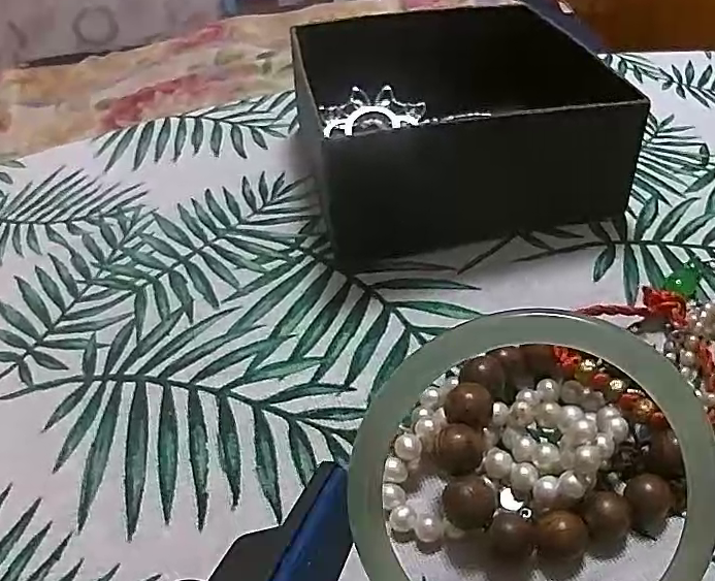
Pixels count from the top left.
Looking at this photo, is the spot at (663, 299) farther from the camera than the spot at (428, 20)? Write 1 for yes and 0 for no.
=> 0
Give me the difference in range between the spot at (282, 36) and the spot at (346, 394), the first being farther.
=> 106.8 centimeters.
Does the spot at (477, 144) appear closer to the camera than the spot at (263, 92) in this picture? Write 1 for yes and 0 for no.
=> 1
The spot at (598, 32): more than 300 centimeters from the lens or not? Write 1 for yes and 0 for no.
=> 0
